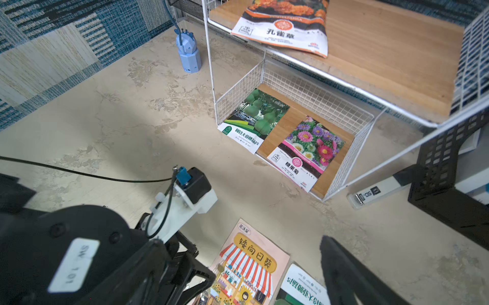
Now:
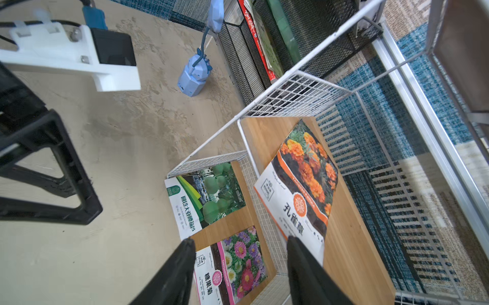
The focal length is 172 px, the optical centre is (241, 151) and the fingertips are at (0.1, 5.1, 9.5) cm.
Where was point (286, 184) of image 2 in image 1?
[263, 21]
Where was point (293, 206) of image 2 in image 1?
[276, 28]
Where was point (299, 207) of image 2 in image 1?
[284, 26]
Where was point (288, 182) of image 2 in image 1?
[266, 20]
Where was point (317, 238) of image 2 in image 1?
[312, 33]
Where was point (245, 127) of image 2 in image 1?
[214, 18]
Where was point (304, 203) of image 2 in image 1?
[288, 22]
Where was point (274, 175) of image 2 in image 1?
[249, 22]
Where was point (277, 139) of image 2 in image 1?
[243, 5]
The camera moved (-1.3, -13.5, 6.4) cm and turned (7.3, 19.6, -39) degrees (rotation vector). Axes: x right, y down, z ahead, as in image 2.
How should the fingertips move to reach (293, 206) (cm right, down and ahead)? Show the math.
In image 1: (276, 28)
Lens distortion: small, but non-square pixels can throw off triangulation
Depth by eye ≈ 17.8 cm
Right of the camera ≈ 5.3 cm
Down from the camera ≈ 5.4 cm
From the fingertips = (right, down, depth) - fingertips = (5.3, 5.4, 17.8) - (0.1, 5.1, 9.5) = (5.2, 0.3, 8.3) cm
Would the fingertips close on that exact spot? no
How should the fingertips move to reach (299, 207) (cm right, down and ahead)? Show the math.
In image 1: (284, 26)
Lens distortion: small, but non-square pixels can throw off triangulation
Depth by eye ≈ 18.5 cm
Right of the camera ≈ 6.3 cm
Down from the camera ≈ 5.6 cm
From the fingertips = (right, down, depth) - fingertips = (6.3, 5.6, 18.5) - (0.1, 5.1, 9.5) = (6.2, 0.5, 9.0) cm
Would the fingertips close on that exact spot? no
